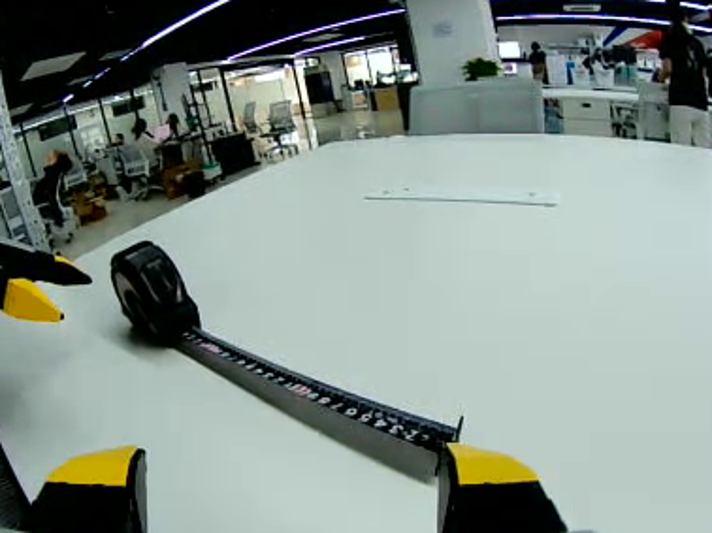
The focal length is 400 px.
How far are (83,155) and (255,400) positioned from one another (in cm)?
603.3

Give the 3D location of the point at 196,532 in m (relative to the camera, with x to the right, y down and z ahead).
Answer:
(-0.074, 0.134, 0.156)

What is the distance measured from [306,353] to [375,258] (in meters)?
0.16

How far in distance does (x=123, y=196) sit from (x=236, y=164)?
68.70 inches

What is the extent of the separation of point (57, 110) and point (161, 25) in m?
2.00

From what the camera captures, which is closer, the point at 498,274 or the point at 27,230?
the point at 498,274

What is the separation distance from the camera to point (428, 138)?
1.08 m

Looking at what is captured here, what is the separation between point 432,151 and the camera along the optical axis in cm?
89.6

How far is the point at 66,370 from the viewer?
0.29 metres

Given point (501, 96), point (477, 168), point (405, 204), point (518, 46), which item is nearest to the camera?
point (405, 204)

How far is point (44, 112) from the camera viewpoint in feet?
13.57

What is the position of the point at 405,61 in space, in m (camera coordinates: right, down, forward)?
(0.810, -2.949, 5.218)

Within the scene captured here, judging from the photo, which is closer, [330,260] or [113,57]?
[330,260]

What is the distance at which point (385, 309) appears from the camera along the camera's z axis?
327 millimetres

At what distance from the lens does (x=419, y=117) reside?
122.7 cm

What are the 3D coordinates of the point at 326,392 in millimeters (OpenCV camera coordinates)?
(-16, 77, 234)

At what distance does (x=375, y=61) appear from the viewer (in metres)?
5.22

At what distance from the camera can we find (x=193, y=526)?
15.8 centimetres

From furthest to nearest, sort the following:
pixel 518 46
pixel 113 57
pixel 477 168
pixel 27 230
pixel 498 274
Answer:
pixel 518 46 → pixel 113 57 → pixel 27 230 → pixel 477 168 → pixel 498 274

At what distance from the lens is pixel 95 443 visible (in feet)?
0.69

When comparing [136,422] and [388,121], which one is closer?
[136,422]

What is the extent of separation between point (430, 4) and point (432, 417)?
575.1cm

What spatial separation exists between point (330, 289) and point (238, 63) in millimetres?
5728
